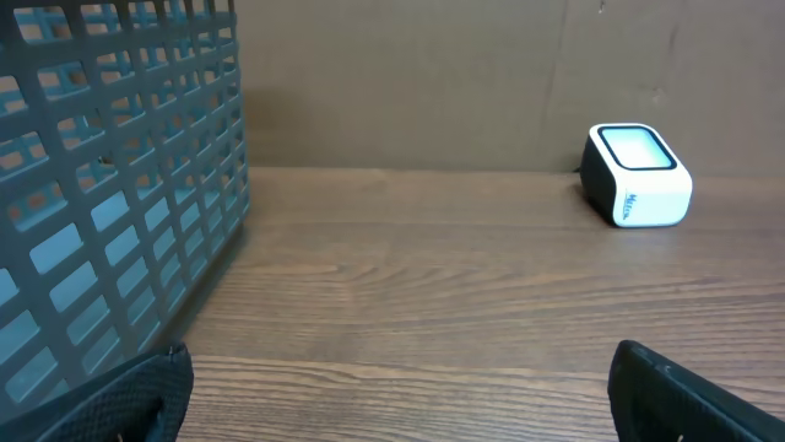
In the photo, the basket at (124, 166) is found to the left of the gripper.
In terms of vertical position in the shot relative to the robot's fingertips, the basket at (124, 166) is further up.
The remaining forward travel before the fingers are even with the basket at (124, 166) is 13.9 centimetres.
